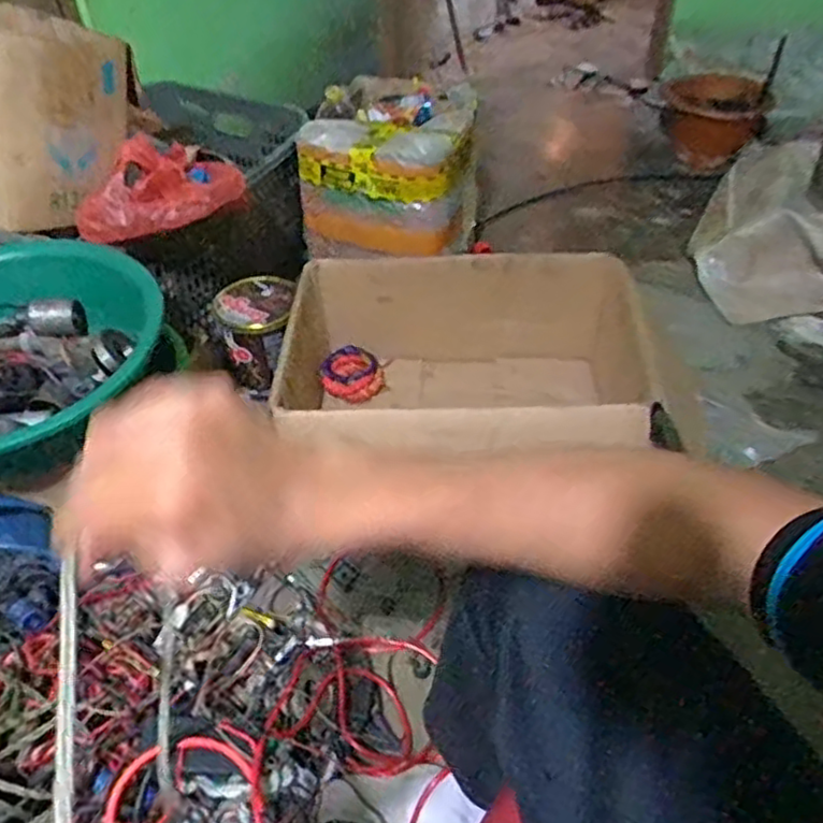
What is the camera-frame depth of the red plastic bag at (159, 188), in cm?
101.2
